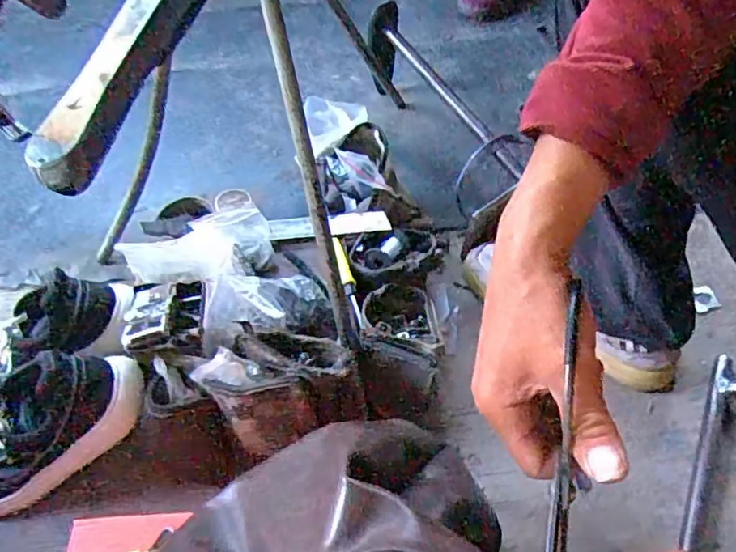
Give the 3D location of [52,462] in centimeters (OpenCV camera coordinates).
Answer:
(-30.3, 17.9, 54.5)

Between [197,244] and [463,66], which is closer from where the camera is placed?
[197,244]

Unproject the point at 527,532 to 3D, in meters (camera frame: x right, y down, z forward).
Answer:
(0.154, 0.248, 0.541)

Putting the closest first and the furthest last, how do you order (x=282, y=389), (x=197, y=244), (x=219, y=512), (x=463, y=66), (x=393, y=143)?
(x=219, y=512), (x=282, y=389), (x=197, y=244), (x=393, y=143), (x=463, y=66)

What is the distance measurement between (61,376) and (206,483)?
173 millimetres

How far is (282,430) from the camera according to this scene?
539 millimetres

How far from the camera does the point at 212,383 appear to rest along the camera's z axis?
0.530m

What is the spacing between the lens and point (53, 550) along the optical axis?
543 millimetres

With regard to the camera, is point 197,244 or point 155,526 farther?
point 197,244

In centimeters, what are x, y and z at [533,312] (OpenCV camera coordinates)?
(8.7, 1.9, 29.5)

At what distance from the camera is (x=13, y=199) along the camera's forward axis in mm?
738

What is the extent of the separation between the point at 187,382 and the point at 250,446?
0.283ft

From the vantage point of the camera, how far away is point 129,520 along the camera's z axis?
1.477ft

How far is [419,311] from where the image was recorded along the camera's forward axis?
2.096 ft

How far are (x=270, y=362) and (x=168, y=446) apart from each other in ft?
0.433

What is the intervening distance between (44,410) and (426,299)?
0.399 meters

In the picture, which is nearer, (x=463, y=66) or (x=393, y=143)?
(x=393, y=143)

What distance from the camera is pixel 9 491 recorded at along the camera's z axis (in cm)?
54.9

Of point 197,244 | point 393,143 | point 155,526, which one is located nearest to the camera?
point 155,526

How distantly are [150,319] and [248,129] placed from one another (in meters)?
0.402

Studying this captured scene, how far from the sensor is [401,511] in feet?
1.002

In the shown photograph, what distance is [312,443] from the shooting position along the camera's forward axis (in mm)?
426

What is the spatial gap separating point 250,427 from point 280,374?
58 mm
